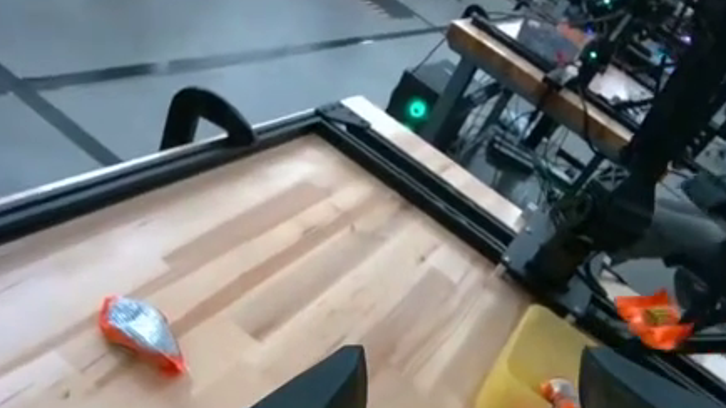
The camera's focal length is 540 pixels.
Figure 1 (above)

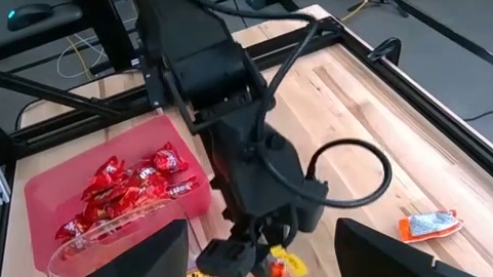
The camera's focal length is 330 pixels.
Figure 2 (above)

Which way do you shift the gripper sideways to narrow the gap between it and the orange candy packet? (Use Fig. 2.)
right

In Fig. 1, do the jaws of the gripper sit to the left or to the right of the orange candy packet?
right

